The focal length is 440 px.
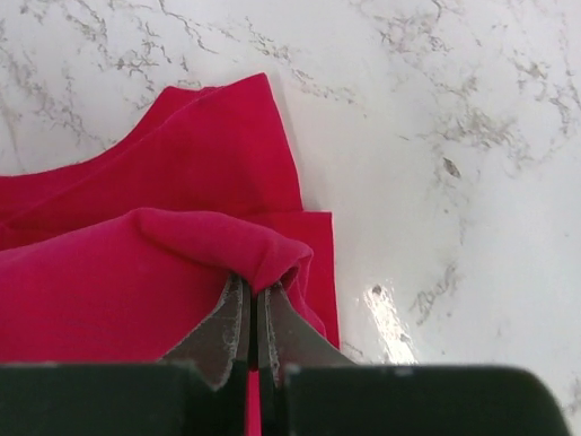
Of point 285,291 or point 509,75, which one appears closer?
point 285,291

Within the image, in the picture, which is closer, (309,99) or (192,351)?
(192,351)

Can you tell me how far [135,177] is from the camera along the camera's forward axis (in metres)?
0.250

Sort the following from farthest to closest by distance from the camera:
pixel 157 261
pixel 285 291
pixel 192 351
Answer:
1. pixel 157 261
2. pixel 285 291
3. pixel 192 351

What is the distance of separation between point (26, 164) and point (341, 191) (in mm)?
192

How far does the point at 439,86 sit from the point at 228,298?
0.665 feet

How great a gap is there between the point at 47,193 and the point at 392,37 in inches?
8.84

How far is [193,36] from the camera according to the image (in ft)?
0.868

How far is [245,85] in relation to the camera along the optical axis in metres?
0.251

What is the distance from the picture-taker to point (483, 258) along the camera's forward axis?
25.2 centimetres

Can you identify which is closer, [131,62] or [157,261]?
[157,261]

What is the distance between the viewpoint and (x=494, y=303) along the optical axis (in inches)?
9.85

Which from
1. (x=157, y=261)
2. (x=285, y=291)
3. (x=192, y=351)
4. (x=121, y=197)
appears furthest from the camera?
(x=121, y=197)

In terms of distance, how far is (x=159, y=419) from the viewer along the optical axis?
31 mm

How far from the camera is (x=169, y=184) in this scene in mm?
247

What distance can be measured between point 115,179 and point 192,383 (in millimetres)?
236

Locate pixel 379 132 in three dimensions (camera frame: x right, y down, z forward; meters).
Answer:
(0.051, -0.049, 0.258)

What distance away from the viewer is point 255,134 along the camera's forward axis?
24.7 centimetres

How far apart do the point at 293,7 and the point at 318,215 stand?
127 millimetres

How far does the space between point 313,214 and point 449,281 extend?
0.086m

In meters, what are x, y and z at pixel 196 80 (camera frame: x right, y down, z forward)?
(-0.057, -0.083, 0.262)

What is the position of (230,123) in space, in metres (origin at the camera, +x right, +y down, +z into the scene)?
(-0.034, -0.053, 0.245)

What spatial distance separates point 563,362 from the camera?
0.812ft
